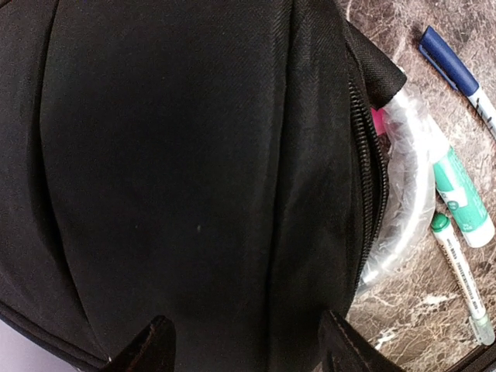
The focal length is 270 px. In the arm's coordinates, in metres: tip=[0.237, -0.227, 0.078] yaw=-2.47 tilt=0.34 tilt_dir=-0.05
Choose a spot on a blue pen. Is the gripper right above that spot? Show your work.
Blue pen: at (453, 66)
Going straight down, the gripper lands at: (247, 327)
Gap right in the image: about 0.098 m
Gap up in the image: about 0.110 m
Image right, in the arm's axes = (cos(yaw), sin(yaw)) = (cos(-2.47), sin(-2.47)) = (-0.783, -0.622)
Image up, in the arm's axes = (-sin(yaw), cos(yaw)) = (0.622, -0.783)
Move = gap right * image right + gap up * image up = 0.098 * (-0.783, -0.622) + 0.110 * (0.622, -0.783) = (-0.008, -0.147) m
Goal = tip + move = (0.237, -0.227) + (-0.008, -0.147) = (0.229, -0.374) m
Distance to move = sqrt((-0.008)^2 + (-0.147)^2) = 0.147 m
Lined up (within 0.02 m)? 0.147 >= 0.02, so no
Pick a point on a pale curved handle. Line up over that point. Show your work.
Pale curved handle: at (403, 209)
Going straight down, the gripper lands at: (247, 327)
Gap right in the image: about 0.062 m
Gap up in the image: about 0.040 m
Image right, in the arm's axes = (cos(yaw), sin(yaw)) = (cos(-2.47), sin(-2.47)) = (-0.783, -0.622)
Image up, in the arm's axes = (-sin(yaw), cos(yaw)) = (0.622, -0.783)
Move = gap right * image right + gap up * image up = 0.062 * (-0.783, -0.622) + 0.040 * (0.622, -0.783) = (-0.024, -0.070) m
Goal = tip + move = (0.237, -0.227) + (-0.024, -0.070) = (0.213, -0.297) m
Distance to move = sqrt((-0.024)^2 + (-0.070)^2) = 0.074 m
Lined up already (within 0.02 m)? 0.074 >= 0.02, so no
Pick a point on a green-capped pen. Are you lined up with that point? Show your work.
Green-capped pen: at (459, 271)
Going straight down, the gripper lands at: (247, 327)
Gap right in the image: about 0.116 m
Gap up in the image: about -0.004 m
Image right, in the arm's axes = (cos(yaw), sin(yaw)) = (cos(-2.47), sin(-2.47)) = (-0.783, -0.622)
Image up, in the arm's axes = (-sin(yaw), cos(yaw)) = (0.622, -0.783)
Move = gap right * image right + gap up * image up = 0.116 * (-0.783, -0.622) + (-0.004) * (0.622, -0.783) = (-0.093, -0.069) m
Goal = tip + move = (0.237, -0.227) + (-0.093, -0.069) = (0.144, -0.296) m
Distance to move = sqrt((-0.093)^2 + (-0.069)^2) = 0.116 m
Lined up (within 0.02 m)? 0.116 >= 0.02, so no
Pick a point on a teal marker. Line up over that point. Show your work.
Teal marker: at (461, 194)
Going straight down, the gripper lands at: (247, 327)
Gap right in the image: about 0.099 m
Gap up in the image: about 0.045 m
Image right, in the arm's axes = (cos(yaw), sin(yaw)) = (cos(-2.47), sin(-2.47)) = (-0.783, -0.622)
Image up, in the arm's axes = (-sin(yaw), cos(yaw)) = (0.622, -0.783)
Move = gap right * image right + gap up * image up = 0.099 * (-0.783, -0.622) + 0.045 * (0.622, -0.783) = (-0.050, -0.097) m
Goal = tip + move = (0.237, -0.227) + (-0.050, -0.097) = (0.187, -0.324) m
Distance to move = sqrt((-0.050)^2 + (-0.097)^2) = 0.109 m
Lined up already (within 0.02 m)? 0.109 >= 0.02, so no
